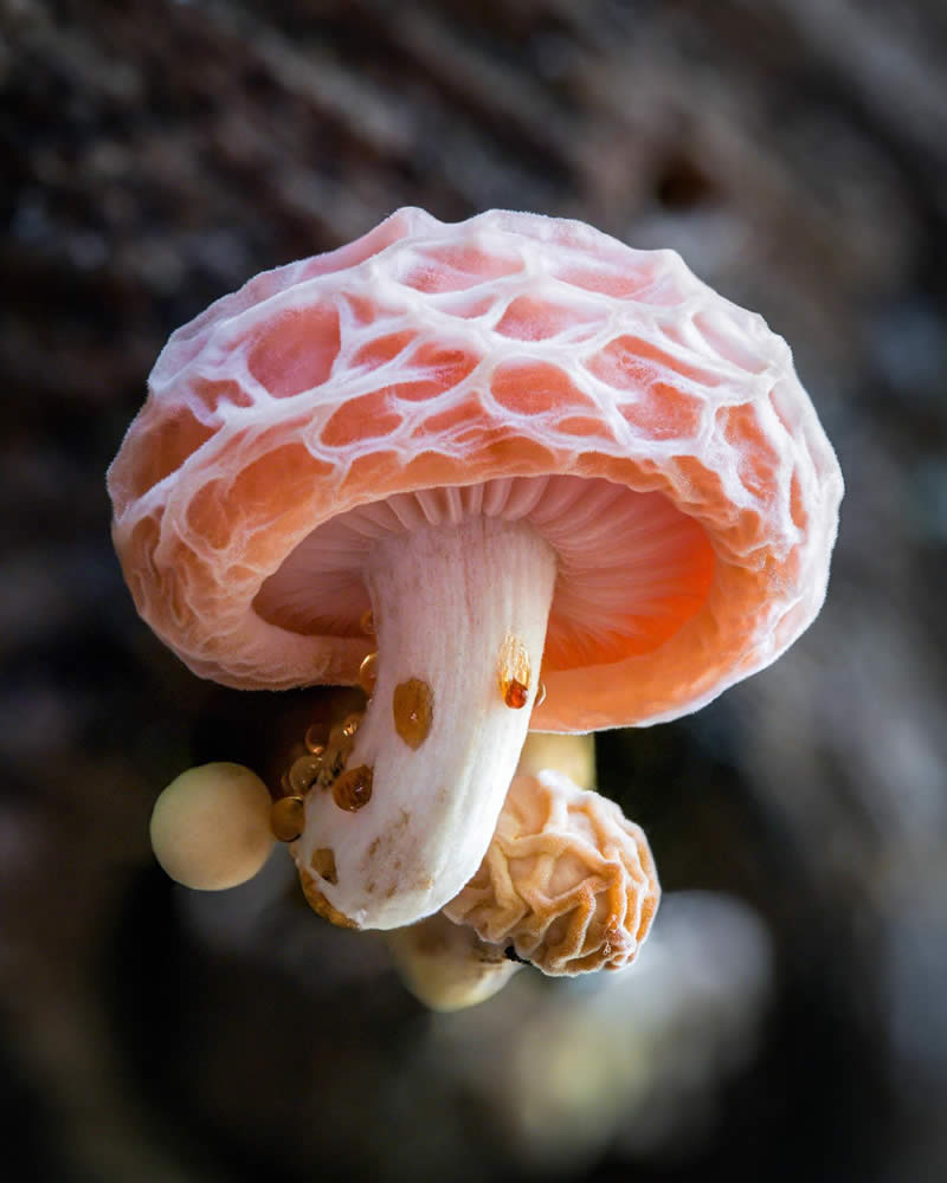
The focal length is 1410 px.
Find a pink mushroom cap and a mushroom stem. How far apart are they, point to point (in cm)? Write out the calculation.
Pink mushroom cap: at (481, 433), depth: about 7.5 cm
Mushroom stem: at (432, 719), depth: about 8.7 cm
Difference across the image: about 1.7 cm
Depth difference = 8.7 - 7.5 = 1.2 cm
Distance = sqrt(difference across the image^2 + depth difference^2) = sqrt(1.7^2 + 1.2^2) = 2.1 cm
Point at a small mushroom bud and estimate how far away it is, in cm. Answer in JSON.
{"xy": [562, 880], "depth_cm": 9.3}
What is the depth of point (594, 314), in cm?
7.8
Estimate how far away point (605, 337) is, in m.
0.077
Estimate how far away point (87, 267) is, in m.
0.109
